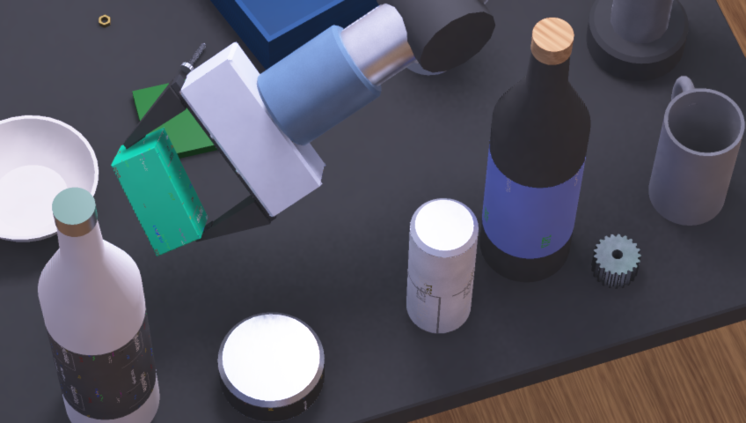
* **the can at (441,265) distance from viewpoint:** 1.75 m
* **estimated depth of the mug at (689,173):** 1.83 m
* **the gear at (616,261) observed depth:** 1.86 m
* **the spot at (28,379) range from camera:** 1.82 m
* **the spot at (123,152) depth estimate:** 1.77 m
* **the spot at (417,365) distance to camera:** 1.83 m
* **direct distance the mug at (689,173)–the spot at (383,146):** 0.27 m
